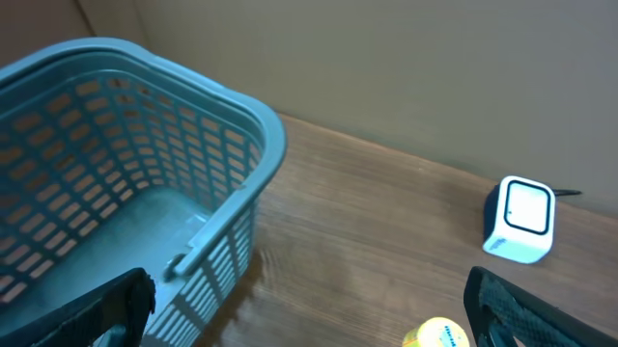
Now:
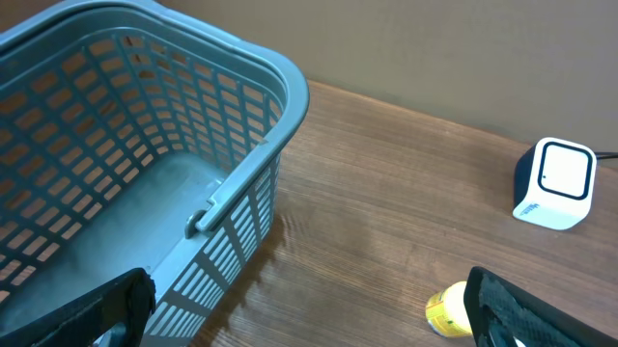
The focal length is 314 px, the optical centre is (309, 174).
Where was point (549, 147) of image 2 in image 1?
[513, 185]
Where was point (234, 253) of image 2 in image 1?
[211, 291]
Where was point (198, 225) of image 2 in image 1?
[176, 269]
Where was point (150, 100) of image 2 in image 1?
[132, 137]
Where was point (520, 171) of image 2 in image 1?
[488, 207]
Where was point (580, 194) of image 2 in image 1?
[542, 229]
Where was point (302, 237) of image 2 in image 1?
[281, 273]
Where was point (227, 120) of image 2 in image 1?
[208, 158]
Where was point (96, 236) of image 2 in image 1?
[67, 274]
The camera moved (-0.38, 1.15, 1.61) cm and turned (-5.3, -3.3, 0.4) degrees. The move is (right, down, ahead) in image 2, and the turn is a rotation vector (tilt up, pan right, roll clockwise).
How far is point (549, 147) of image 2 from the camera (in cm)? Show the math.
In image 1: (513, 185)
Lens distortion: small
With the camera's turn undone = (513, 185) rotated by (5.3, 3.3, -0.4) degrees = (540, 154)
Shift in x = 540 - 549 = -9 px, too small to triangulate
Depth: about 49.0 cm
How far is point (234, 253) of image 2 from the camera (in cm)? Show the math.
In image 1: (211, 291)
Lens distortion: small
With the camera's turn undone = (211, 291) rotated by (5.3, 3.3, -0.4) degrees = (234, 258)
Shift in y = 258 - 253 = 5 px, too small to triangulate
Depth: about 33.8 cm
